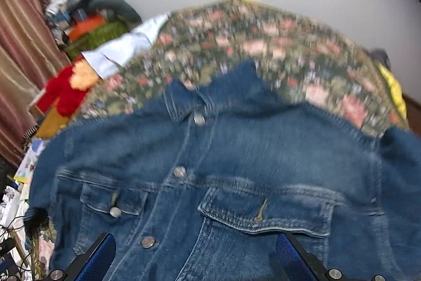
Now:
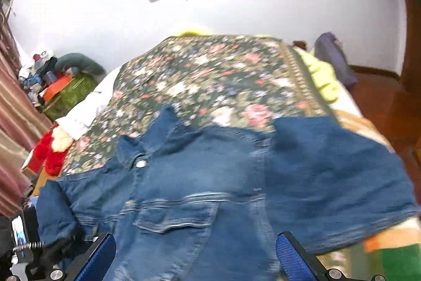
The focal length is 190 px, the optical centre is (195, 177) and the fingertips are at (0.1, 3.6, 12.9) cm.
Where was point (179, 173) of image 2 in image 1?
[266, 148]
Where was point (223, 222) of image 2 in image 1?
[340, 235]
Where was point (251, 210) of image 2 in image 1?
[373, 225]
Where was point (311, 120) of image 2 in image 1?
[420, 140]
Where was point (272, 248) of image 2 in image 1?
[398, 277]
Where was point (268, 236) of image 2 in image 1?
[391, 261]
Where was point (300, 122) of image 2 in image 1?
[415, 140]
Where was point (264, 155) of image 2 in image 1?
[379, 160]
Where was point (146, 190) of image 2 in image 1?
[212, 159]
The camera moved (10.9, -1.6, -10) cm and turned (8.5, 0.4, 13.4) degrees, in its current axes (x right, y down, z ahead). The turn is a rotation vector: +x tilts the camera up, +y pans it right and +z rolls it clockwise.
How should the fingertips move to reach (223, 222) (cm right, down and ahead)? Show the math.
In image 1: (340, 235)
Lens distortion: too large to triangulate
Depth by eye ≈ 22.1 cm
Right of the camera ≈ 3.3 cm
Down from the camera ≈ 5.4 cm
From the fingertips = (right, down, depth) − fingertips = (3.3, 5.4, 22.1) − (0.1, 3.6, 12.9) = (3.2, 1.8, 9.2) cm
If I closed now, would that point be between the fingertips? no
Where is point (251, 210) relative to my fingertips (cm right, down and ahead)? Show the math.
In image 1: (373, 225)
Lens distortion: too large to triangulate
Depth by eye ≈ 21.0 cm
Right of the camera ≈ 6.5 cm
Down from the camera ≈ 3.8 cm
From the fingertips = (right, down, depth) − fingertips = (6.5, 3.8, 21.0) − (0.1, 3.6, 12.9) = (6.4, 0.2, 8.1) cm
If I closed now, would that point be between the fingertips? no
